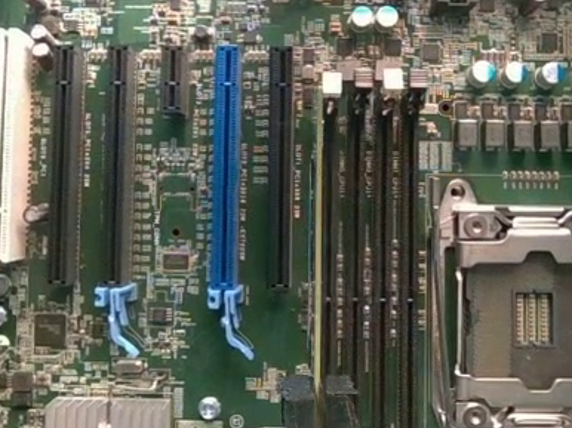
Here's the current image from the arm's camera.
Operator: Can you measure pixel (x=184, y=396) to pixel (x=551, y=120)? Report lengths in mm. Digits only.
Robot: 175
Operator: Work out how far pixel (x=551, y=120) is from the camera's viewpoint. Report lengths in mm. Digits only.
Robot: 220
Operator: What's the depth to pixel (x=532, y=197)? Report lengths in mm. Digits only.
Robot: 222
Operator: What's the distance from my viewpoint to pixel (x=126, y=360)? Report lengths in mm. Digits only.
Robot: 225
